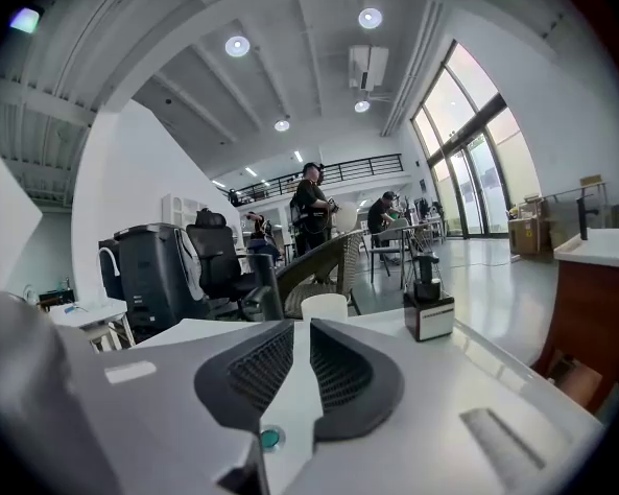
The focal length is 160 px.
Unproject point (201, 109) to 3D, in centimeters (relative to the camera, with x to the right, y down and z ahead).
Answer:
(-359.8, -468.5, 354.3)

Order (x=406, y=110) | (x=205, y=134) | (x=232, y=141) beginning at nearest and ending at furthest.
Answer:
1. (x=406, y=110)
2. (x=205, y=134)
3. (x=232, y=141)

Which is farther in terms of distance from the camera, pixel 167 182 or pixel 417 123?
pixel 417 123

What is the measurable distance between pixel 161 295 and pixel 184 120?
6.248 m

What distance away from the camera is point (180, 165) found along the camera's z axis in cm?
242.1

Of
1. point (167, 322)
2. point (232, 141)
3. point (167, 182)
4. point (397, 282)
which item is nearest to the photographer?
point (167, 322)

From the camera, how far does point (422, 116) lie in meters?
3.515

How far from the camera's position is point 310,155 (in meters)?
5.796

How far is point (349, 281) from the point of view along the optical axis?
0.647 m

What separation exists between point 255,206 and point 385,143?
19.122 feet

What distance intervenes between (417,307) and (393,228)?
6.542ft

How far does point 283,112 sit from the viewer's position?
192.91 inches

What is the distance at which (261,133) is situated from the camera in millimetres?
5272

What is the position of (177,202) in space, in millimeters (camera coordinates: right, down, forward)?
(-2317, -790, 2205)

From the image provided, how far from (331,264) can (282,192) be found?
6.237 meters

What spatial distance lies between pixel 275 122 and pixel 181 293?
6703 millimetres

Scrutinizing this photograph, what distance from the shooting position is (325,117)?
5.019 meters

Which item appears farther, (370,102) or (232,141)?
(232,141)

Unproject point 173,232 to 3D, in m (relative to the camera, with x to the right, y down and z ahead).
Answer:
(-1.275, -0.133, 1.190)

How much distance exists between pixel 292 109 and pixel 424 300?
274.61 inches

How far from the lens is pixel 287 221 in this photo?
5.990 metres

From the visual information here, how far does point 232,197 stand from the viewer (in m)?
6.401

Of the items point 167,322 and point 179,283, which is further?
point 179,283
